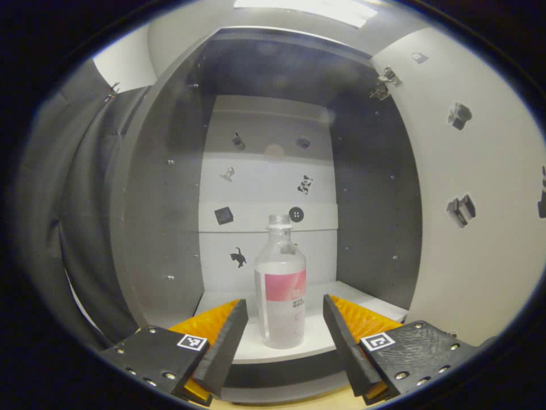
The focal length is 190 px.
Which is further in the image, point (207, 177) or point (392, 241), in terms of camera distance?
point (207, 177)

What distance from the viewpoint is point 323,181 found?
494mm

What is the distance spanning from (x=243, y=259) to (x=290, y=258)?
0.852ft

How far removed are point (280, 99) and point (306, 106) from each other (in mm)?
91

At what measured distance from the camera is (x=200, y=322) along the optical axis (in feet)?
0.312

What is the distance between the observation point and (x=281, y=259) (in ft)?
0.621

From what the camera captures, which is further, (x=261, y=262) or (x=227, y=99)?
(x=227, y=99)

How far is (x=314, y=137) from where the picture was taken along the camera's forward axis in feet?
1.694

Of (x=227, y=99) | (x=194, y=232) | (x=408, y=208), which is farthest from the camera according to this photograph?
(x=227, y=99)

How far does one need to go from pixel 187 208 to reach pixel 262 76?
42.5cm

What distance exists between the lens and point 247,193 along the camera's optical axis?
1.465 feet

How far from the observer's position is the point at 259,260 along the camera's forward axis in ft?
0.647

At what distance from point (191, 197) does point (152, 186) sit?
0.191m

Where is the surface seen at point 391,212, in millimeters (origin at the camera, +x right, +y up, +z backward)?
(225, -16, -295)

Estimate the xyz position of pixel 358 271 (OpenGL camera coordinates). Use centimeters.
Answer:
(20.4, -18.4, -37.7)

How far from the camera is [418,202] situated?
228 mm

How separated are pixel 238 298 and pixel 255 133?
1.611ft

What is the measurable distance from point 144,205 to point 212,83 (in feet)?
1.457

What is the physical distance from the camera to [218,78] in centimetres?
36.7

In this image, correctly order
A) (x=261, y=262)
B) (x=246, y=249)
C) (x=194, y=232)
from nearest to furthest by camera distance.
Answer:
1. (x=261, y=262)
2. (x=194, y=232)
3. (x=246, y=249)

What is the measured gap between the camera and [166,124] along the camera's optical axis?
0.577 ft

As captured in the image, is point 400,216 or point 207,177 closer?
point 400,216

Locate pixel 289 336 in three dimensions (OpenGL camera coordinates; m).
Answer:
(0.018, -0.193, -0.178)
